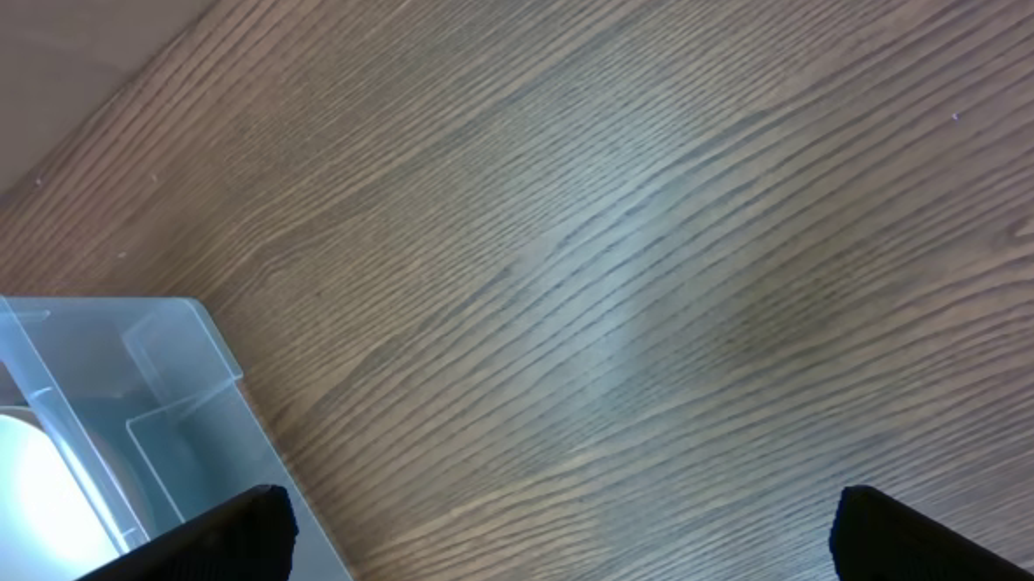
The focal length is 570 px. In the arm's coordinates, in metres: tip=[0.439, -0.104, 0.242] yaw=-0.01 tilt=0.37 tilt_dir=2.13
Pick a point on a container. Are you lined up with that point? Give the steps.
Container: at (118, 366)
Where the gripper would land: (641, 320)
Offset right in the picture: about -0.310 m
Offset up in the picture: about -0.031 m
Picture right, in the arm's axes = (cos(yaw), sin(yaw)) = (cos(-0.01), sin(-0.01)) = (1.000, -0.010)
Picture up, in the arm's axes = (-sin(yaw), cos(yaw)) = (0.010, 1.000)
Move = offset right * picture right + offset up * picture up = -0.310 * (1.000, -0.010) + (-0.031) * (0.010, 1.000) = (-0.310, -0.028) m
New position = tip + move = (0.439, -0.104) + (-0.310, -0.028) = (0.129, -0.132) m
Length of the move = sqrt((-0.310)^2 + (-0.028)^2) = 0.311 m
Lined up (within 0.02 m)? 0.311 >= 0.02, so no
